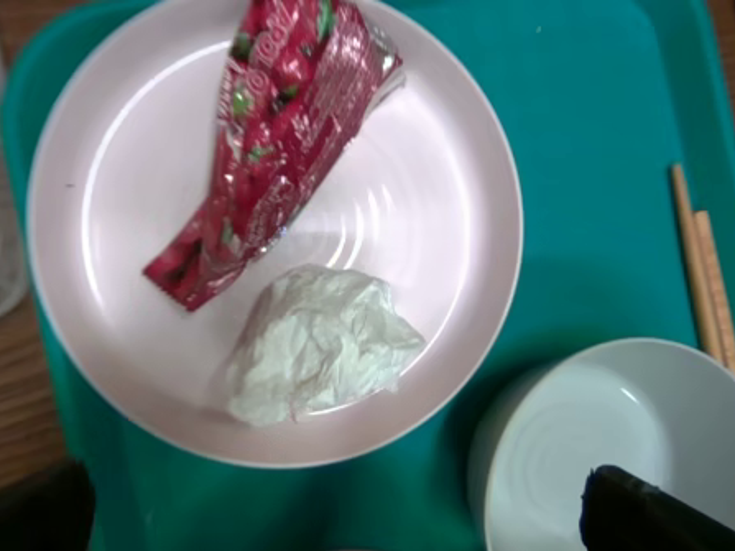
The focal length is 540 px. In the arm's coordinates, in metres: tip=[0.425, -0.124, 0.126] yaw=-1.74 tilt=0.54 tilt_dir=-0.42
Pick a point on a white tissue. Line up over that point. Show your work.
White tissue: at (314, 347)
Spot straight below the gripper: (297, 407)
Offset right in the picture ≈ 0.006 m
Offset up in the picture ≈ 0.022 m
Picture right, in the arm's axes = (cos(yaw), sin(yaw)) = (cos(-1.74), sin(-1.74)) = (-0.168, -0.986)
Picture up, in the arm's axes = (-sin(yaw), cos(yaw)) = (0.986, -0.168)
Move = offset right × picture right + offset up × picture up = 0.006 × (-0.168, -0.986) + 0.022 × (0.986, -0.168) = (0.021, -0.010) m
Target = tip + move = (0.425, -0.124) + (0.021, -0.010) = (0.446, -0.134) m
Distance to move = √(0.021² + (-0.010)²) = 0.023 m
Lined up already (within 0.02 m)? 0.023 ≥ 0.02, so no
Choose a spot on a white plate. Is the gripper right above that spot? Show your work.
White plate: at (110, 183)
Spot straight below the gripper: (297, 407)
Offset right in the picture ≈ -0.072 m
Offset up in the picture ≈ 0.085 m
Picture right, in the arm's axes = (cos(yaw), sin(yaw)) = (cos(-1.74), sin(-1.74)) = (-0.168, -0.986)
Picture up, in the arm's axes = (-sin(yaw), cos(yaw)) = (0.986, -0.168)
Move = offset right × picture right + offset up × picture up = -0.072 × (-0.168, -0.986) + 0.085 × (0.986, -0.168) = (0.096, 0.057) m
Target = tip + move = (0.425, -0.124) + (0.096, 0.057) = (0.521, -0.067) m
Distance to move = √(0.096² + 0.057²) = 0.112 m
Lined up (within 0.02 m)? 0.112 ≥ 0.02, so no
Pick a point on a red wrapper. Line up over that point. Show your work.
Red wrapper: at (281, 150)
Spot straight below the gripper: (297, 407)
Offset right in the picture ≈ -0.007 m
Offset up in the picture ≈ 0.095 m
Picture right, in the arm's axes = (cos(yaw), sin(yaw)) = (cos(-1.74), sin(-1.74)) = (-0.168, -0.986)
Picture up, in the arm's axes = (-sin(yaw), cos(yaw)) = (0.986, -0.168)
Move = offset right × picture right + offset up × picture up = -0.007 × (-0.168, -0.986) + 0.095 × (0.986, -0.168) = (0.095, -0.009) m
Target = tip + move = (0.425, -0.124) + (0.095, -0.009) = (0.520, -0.133) m
Distance to move = √(0.095² + (-0.009)²) = 0.095 m
Lined up already (within 0.02 m)? 0.095 ≥ 0.02, so no
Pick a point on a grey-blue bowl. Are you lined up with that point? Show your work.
Grey-blue bowl: at (635, 444)
Spot straight below the gripper: (297, 407)
Offset right in the picture ≈ 0.153 m
Offset up in the picture ≈ -0.022 m
Picture right, in the arm's axes = (cos(yaw), sin(yaw)) = (cos(-1.74), sin(-1.74)) = (-0.168, -0.986)
Picture up, in the arm's axes = (-sin(yaw), cos(yaw)) = (0.986, -0.168)
Move = offset right × picture right + offset up × picture up = 0.153 × (-0.168, -0.986) + (-0.022) × (0.986, -0.168) = (-0.047, -0.147) m
Target = tip + move = (0.425, -0.124) + (-0.047, -0.147) = (0.378, -0.271) m
Distance to move = √((-0.047)² + (-0.147)²) = 0.154 m
Lined up (within 0.02 m)? 0.154 ≥ 0.02, so no
